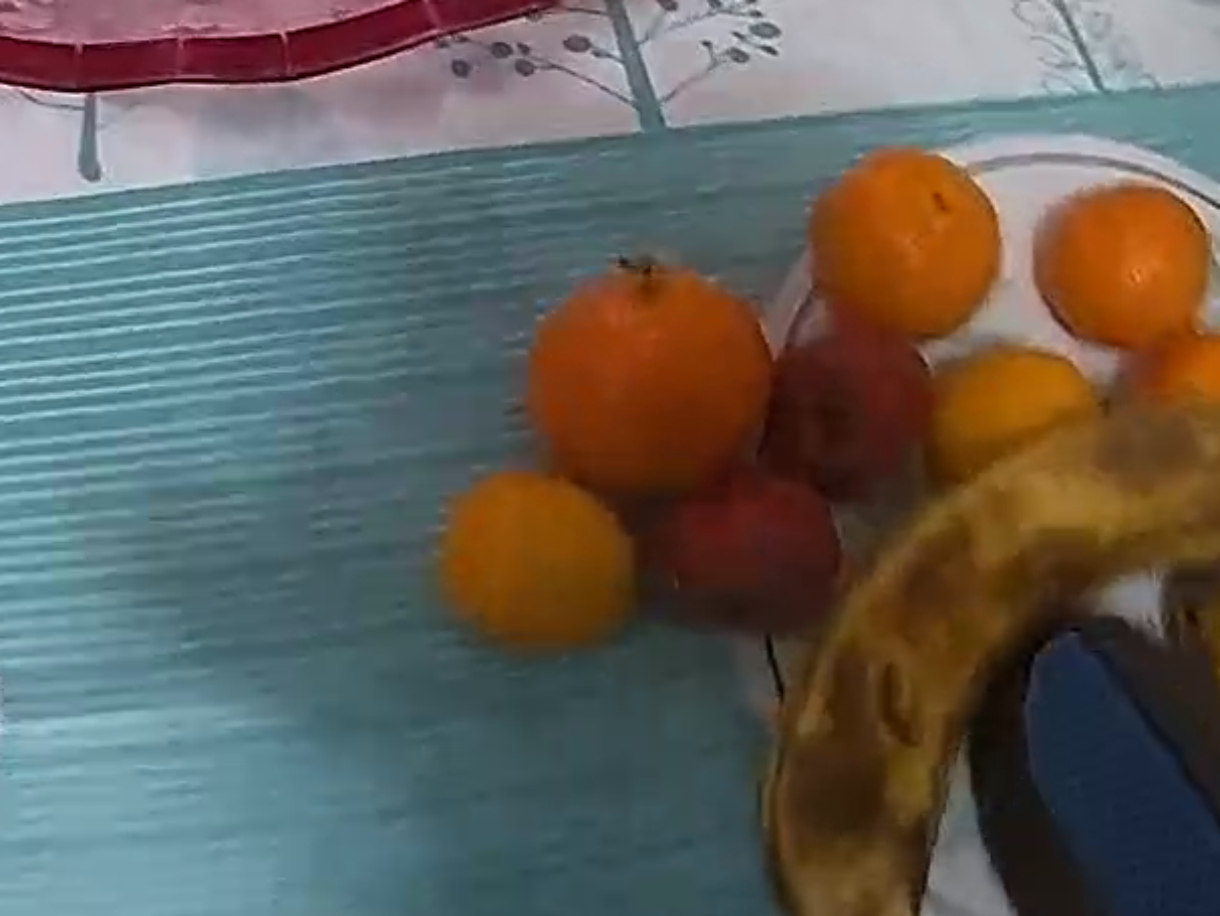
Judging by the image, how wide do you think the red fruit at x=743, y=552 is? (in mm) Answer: 36 millimeters
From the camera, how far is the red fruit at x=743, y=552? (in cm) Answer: 21.5 centimeters
